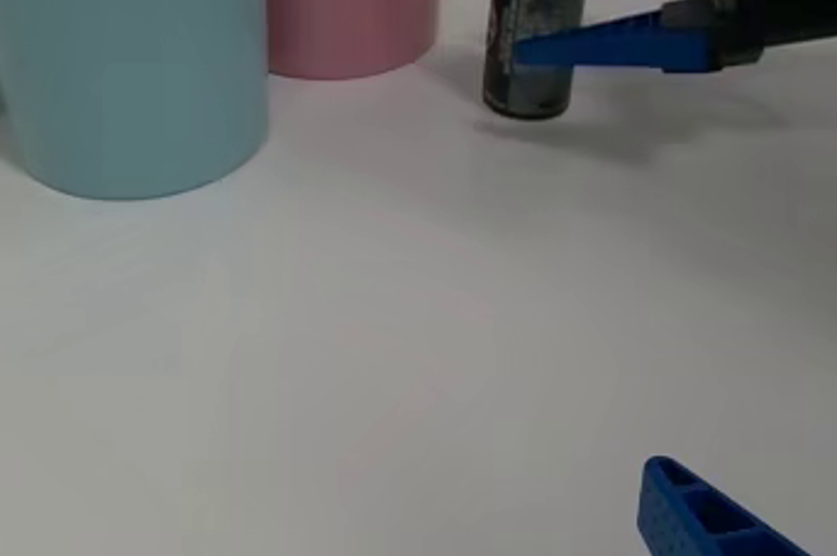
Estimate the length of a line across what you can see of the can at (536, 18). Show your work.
Physical size ~ 4.7 cm
Endpoints: (491, 13), (576, 24)
Size in the image = sqrt((576 - 491)**2 + (24 - 13)**2) = 86 px
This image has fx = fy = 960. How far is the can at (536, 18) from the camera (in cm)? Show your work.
Distance = focal length * physical size / size in the image = 960 * 4.7 / 86 = 52.5 cm
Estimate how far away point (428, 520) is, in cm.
34.0
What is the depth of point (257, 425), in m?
0.371
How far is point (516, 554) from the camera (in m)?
0.331
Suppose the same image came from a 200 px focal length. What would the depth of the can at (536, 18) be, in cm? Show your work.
Distance = focal length * physical size / size in the image = 200 * 4.7 / 86 = 10.9 cm
